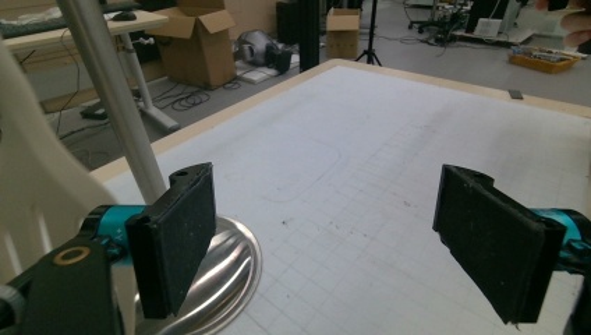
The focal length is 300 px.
Q: How distant is pixel (477, 166) from pixel (226, 187)? Answer in m. No need to be exact.
A: 0.3 m
Q: Tell me if pixel (301, 275) is beyond 0.1 m from the camera. (Y/N)
A: Y
Q: Please report how much more distance separates the camera from pixel (276, 20) than from pixel (343, 35). Answer in m. No need to be exact.
A: 0.6 m
Q: So which is further, pixel (388, 60) or pixel (226, 187)?
A: Pixel (388, 60)
Q: camera to pixel (273, 48) longer than camera to pixel (477, 166)? (Y/N)
A: Y
Q: Calculate the distance from pixel (276, 20) to pixel (273, 48). Answer in m. No need to be exact.
A: 1.0 m
